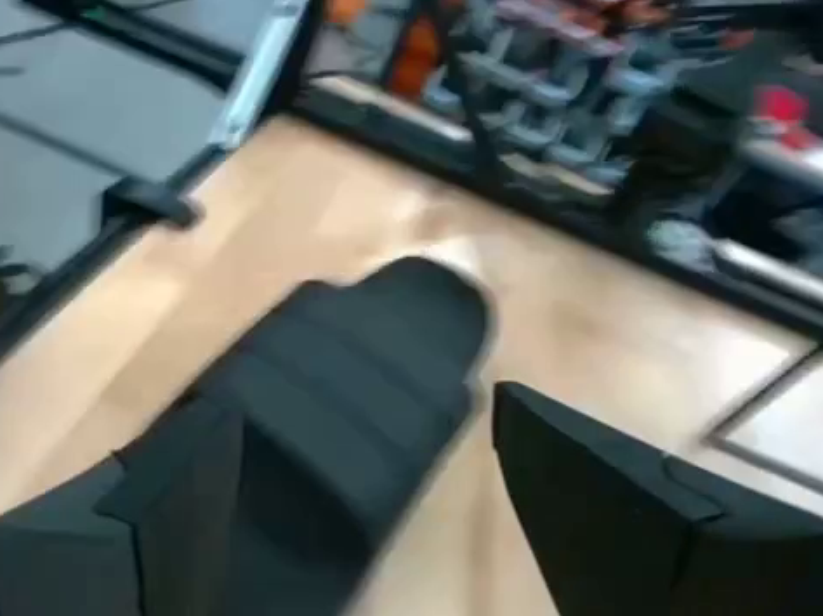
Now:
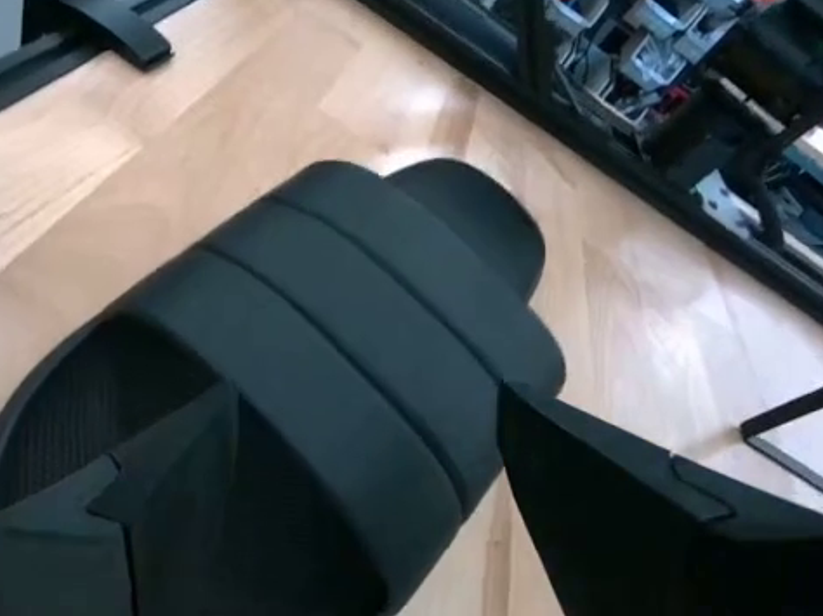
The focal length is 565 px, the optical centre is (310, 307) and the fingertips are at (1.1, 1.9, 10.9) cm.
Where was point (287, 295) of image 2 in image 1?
[289, 366]
